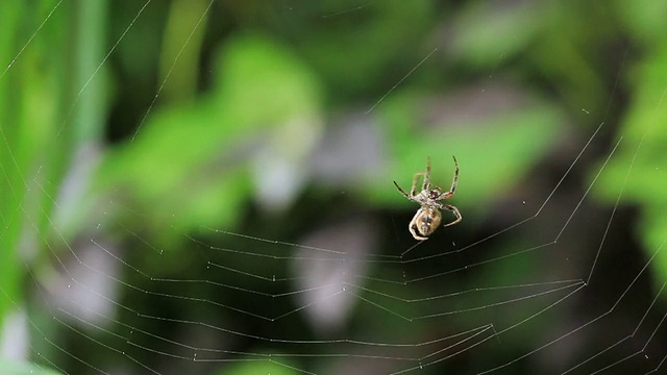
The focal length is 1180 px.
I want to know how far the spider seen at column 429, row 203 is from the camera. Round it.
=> Estimated at 10 inches.
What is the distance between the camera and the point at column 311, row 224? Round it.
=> 9 inches or so.
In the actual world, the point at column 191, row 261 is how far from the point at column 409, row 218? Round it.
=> Somewhere around 2 inches.
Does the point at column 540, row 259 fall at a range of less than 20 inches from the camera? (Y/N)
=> Y
